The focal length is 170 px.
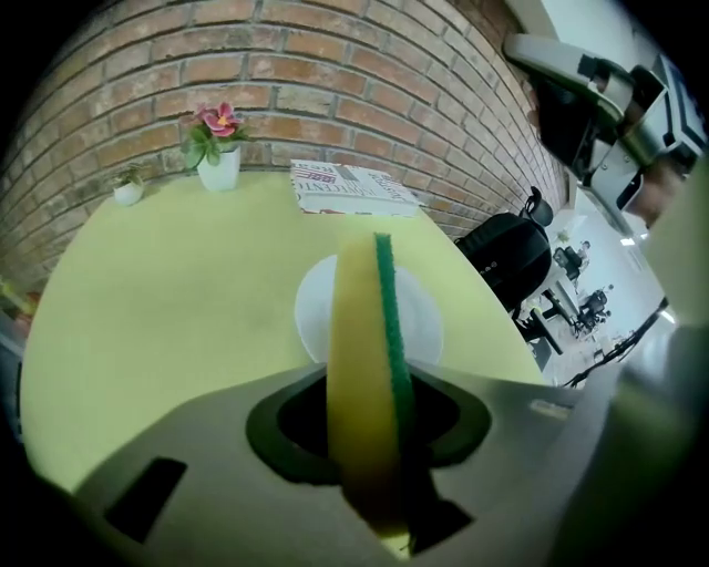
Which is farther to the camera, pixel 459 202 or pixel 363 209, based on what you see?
pixel 459 202

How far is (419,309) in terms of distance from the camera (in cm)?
18.1

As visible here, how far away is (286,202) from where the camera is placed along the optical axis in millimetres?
248

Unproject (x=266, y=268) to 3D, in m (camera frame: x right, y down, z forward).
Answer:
(-0.098, -0.014, 0.163)

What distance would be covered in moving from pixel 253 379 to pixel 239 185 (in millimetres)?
323

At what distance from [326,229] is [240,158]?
27.4 centimetres

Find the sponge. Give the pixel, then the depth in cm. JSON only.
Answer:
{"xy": [369, 354], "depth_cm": 7.6}

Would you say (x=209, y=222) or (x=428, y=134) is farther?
(x=428, y=134)

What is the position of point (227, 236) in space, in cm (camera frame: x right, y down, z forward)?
(-16.3, -5.6, 17.3)

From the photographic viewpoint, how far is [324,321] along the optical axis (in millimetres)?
141

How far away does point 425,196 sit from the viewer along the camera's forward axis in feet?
1.737

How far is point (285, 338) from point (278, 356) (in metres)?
0.016

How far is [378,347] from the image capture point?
7.8 centimetres

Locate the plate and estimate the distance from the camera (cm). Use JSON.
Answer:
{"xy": [424, 323], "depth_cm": 17.1}

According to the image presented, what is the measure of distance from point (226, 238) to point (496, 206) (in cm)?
113.1

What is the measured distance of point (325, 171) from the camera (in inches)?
11.36

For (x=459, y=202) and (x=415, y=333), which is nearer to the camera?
(x=415, y=333)

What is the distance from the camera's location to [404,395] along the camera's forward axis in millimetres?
67

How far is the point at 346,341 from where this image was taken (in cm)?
8.0
